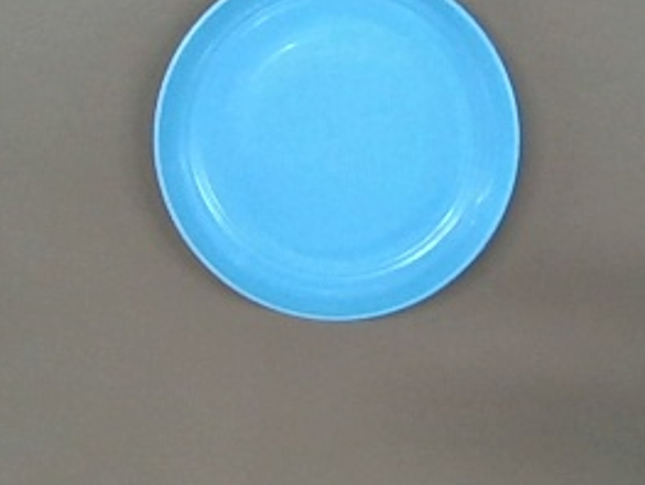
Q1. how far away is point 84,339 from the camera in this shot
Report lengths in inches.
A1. 22.3 inches or so.

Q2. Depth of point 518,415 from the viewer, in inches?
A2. That's 22.4 inches.

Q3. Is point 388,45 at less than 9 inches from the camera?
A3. nope

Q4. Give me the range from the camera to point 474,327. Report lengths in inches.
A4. 21.9 inches or so.

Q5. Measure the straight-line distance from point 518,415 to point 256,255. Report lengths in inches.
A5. Around 7.2 inches, point to point.

